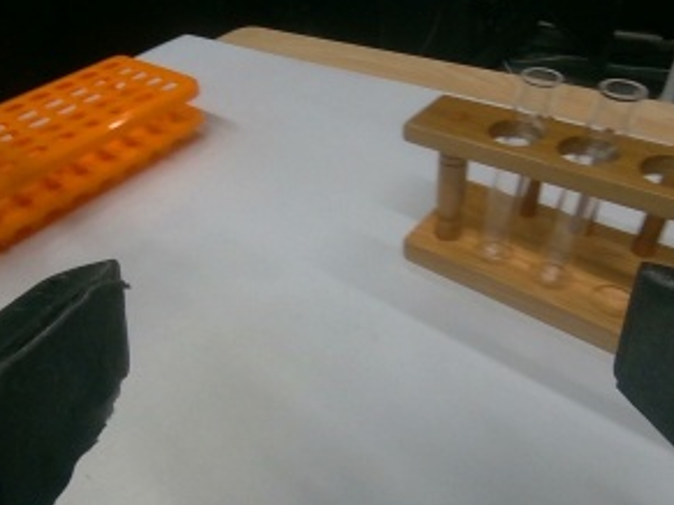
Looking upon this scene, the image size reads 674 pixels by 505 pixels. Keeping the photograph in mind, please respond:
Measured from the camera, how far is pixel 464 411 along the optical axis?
0.215 metres

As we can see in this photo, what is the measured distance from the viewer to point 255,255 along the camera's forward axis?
302 mm

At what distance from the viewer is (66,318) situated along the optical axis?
2.62 inches

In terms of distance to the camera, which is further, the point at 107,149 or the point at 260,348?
the point at 107,149

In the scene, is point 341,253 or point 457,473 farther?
point 341,253

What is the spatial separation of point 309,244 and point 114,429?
14.5 cm

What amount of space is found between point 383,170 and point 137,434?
228mm

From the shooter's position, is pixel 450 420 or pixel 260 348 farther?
pixel 260 348

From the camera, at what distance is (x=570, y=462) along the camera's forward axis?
195 mm

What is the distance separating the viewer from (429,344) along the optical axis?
24.2cm

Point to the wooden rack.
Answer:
(614,202)

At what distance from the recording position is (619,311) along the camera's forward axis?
0.227 metres

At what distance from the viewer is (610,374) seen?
0.724ft

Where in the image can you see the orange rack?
[26,149]

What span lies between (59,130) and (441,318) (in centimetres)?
29.3

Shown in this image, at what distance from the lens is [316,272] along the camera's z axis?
286 millimetres

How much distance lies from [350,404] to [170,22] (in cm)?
126.3

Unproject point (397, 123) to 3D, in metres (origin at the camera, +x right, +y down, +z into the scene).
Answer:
(0.047, -0.102, 0.400)

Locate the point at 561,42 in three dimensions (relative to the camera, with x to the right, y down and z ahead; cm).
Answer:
(85.1, -79.5, 193.0)
